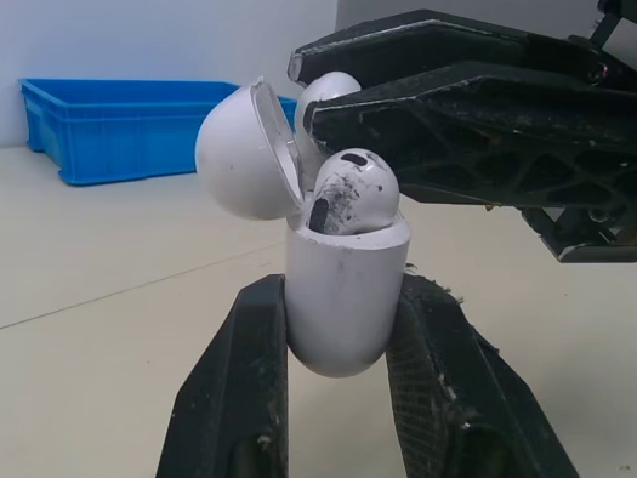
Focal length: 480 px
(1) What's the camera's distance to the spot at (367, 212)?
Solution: 7.3 centimeters
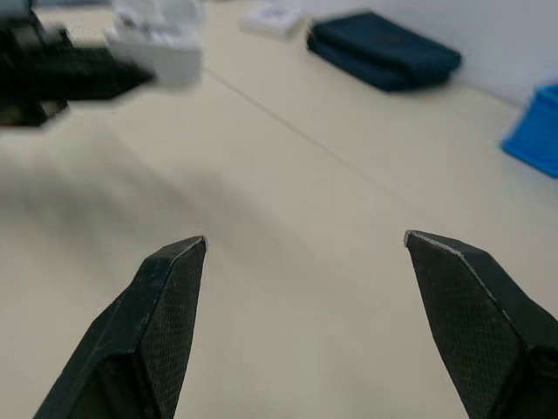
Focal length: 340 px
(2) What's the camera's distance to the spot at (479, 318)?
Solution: 6.6 centimeters
